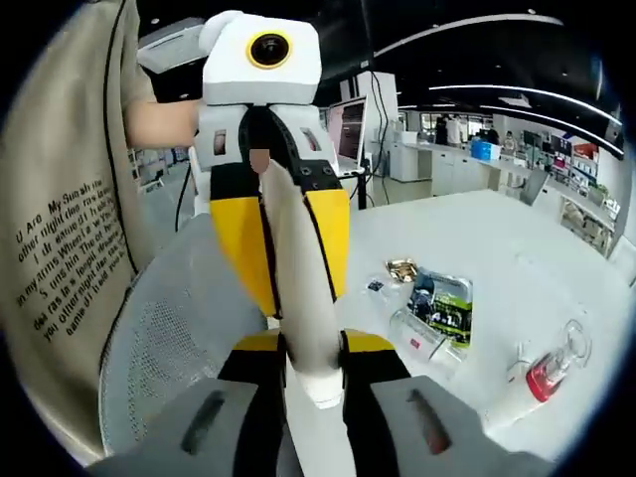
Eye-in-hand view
Query: Could you work out the distance between the gold foil scrap at 401,269 and the green packet at 444,302?
Result: Straight line: 11.4 cm.
Query: What's the depth of the green packet at 444,302 in this frame?
Result: Approximately 28.6 cm.
Query: Under 6.4 cm from the camera, the tall white bottle at 300,328?
Result: No.
Query: How far from the camera would you say the spot at 202,238 is?
Result: Looks like 30.1 cm.
Query: What distance separates the gold foil scrap at 401,269 from the camera?
Result: 38.1 cm from the camera.
